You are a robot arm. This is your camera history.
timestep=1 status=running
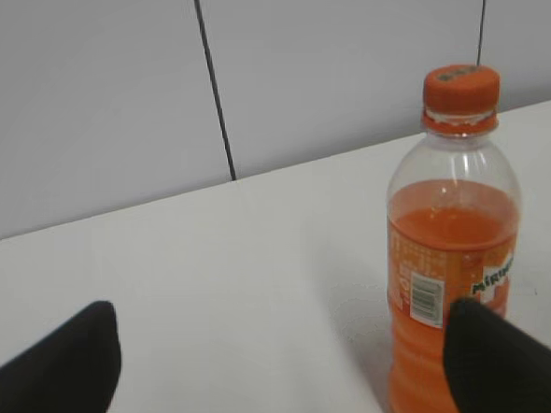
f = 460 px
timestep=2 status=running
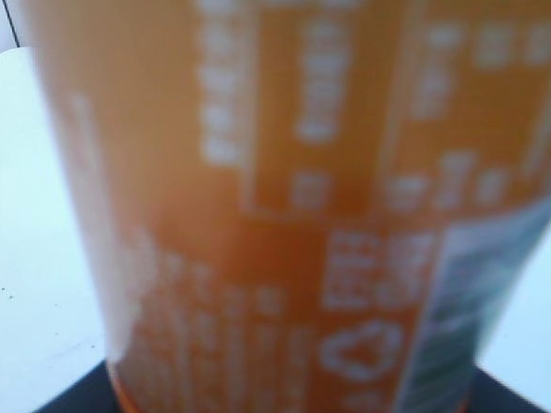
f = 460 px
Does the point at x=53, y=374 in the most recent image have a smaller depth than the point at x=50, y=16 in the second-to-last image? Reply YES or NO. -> YES
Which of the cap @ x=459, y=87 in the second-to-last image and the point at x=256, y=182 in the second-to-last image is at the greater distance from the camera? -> point at x=256, y=182 in the second-to-last image
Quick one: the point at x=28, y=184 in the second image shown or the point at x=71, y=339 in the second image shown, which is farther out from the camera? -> point at x=28, y=184 in the second image shown
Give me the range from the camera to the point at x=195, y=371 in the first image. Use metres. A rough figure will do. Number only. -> 0.36
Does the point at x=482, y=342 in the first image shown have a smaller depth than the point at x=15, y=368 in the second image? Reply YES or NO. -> YES
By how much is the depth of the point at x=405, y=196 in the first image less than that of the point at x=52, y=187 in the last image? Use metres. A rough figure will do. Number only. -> 0.08
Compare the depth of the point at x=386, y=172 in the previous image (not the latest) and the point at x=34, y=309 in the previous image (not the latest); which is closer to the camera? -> point at x=34, y=309 in the previous image (not the latest)
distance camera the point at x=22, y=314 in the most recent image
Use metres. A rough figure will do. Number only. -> 0.21
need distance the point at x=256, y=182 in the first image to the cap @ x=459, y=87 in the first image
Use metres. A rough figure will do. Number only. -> 0.43
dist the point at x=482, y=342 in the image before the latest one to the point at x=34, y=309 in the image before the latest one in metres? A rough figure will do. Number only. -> 0.46
